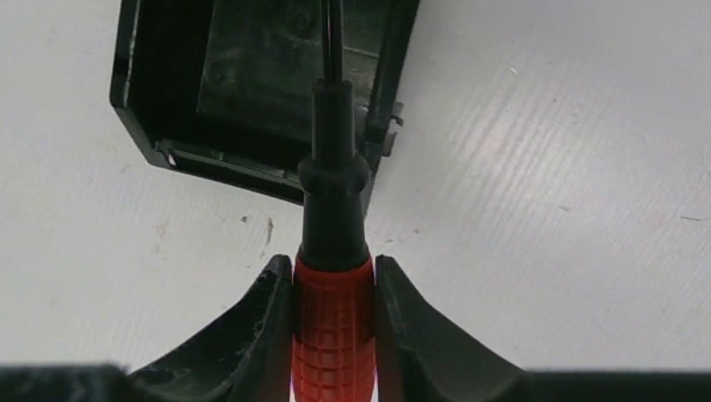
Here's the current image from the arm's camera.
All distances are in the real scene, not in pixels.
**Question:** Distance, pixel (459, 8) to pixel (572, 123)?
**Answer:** 8.3 cm

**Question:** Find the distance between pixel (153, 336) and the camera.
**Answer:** 36.6 cm

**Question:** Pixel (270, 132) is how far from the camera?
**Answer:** 31.3 cm

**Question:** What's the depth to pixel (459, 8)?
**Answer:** 28.8 cm

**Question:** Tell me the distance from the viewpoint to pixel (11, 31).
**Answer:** 32.2 cm

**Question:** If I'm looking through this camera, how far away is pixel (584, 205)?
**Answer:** 30.7 cm

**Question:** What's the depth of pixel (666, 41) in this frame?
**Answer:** 28.0 cm

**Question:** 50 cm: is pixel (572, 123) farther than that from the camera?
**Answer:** no

